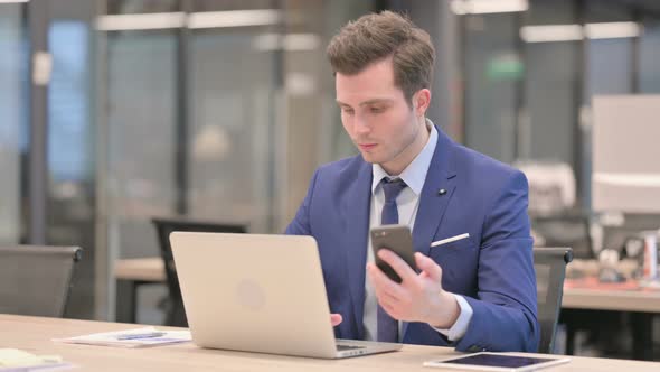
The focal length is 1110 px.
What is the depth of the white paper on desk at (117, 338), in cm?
257.0
